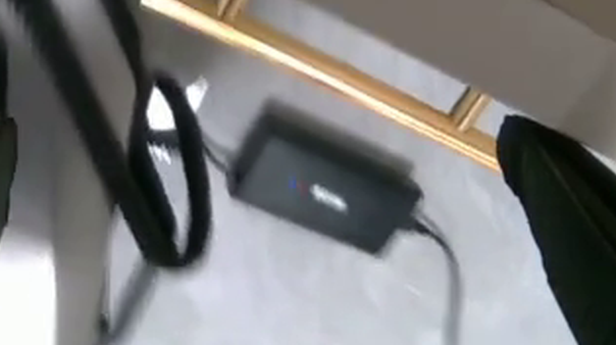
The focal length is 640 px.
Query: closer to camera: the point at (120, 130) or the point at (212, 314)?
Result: The point at (120, 130)
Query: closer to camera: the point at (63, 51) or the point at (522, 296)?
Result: The point at (63, 51)
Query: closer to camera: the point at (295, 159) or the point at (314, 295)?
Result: The point at (295, 159)
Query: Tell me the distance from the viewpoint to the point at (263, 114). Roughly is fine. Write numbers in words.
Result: Seventy-three centimetres
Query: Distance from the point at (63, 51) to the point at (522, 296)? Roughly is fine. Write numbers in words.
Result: Seventy-eight centimetres
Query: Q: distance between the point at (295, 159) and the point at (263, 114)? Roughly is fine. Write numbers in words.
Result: Seven centimetres
